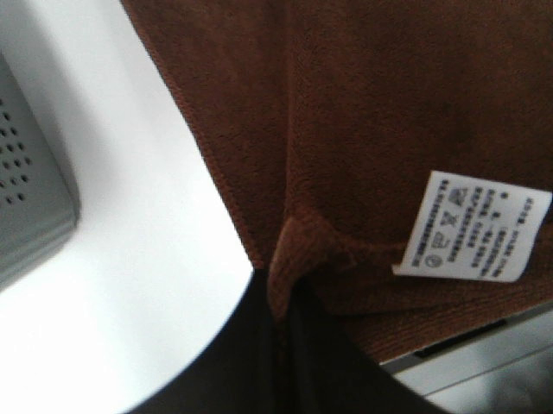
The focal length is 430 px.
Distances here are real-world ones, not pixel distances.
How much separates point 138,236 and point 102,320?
0.256ft

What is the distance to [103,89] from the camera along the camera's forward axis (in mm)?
301

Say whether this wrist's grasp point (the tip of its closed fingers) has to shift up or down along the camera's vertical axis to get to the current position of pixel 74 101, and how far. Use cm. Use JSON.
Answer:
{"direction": "up", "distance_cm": 9.3}

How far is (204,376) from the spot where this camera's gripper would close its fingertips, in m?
0.053

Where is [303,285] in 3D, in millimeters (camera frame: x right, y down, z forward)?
(7, 24, 105)

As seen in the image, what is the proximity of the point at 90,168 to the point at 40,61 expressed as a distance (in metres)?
0.081

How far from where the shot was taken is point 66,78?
0.302 m

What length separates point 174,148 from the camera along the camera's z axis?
0.305 metres

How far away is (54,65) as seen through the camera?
0.301 m

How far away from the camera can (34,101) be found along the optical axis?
12.11 inches

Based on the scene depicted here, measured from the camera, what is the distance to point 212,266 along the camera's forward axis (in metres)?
0.322

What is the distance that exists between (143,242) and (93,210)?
0.044 metres

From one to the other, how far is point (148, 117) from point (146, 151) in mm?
24

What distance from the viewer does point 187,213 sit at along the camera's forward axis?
31.4 centimetres

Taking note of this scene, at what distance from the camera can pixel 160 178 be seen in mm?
311

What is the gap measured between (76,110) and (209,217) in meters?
0.121

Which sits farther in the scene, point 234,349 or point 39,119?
point 39,119

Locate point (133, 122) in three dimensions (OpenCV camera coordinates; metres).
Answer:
(-0.100, -0.047, 0.304)

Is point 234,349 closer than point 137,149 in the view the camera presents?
Yes

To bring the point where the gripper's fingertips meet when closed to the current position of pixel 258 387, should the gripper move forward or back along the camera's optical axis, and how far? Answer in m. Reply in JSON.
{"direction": "back", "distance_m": 0.056}

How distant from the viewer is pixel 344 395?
0.063 meters

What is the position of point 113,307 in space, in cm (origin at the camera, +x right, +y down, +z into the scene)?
(-12.6, 9.4, 33.6)

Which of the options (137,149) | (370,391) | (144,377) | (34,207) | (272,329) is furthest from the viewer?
(144,377)

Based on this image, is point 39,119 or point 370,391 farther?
point 39,119

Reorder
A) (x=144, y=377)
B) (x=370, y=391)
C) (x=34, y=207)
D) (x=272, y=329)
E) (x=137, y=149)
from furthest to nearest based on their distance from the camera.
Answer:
1. (x=144, y=377)
2. (x=137, y=149)
3. (x=34, y=207)
4. (x=272, y=329)
5. (x=370, y=391)

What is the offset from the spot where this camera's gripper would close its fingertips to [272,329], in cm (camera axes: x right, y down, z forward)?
(0.0, -0.3, -3.2)

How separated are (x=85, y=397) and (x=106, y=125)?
22.8cm
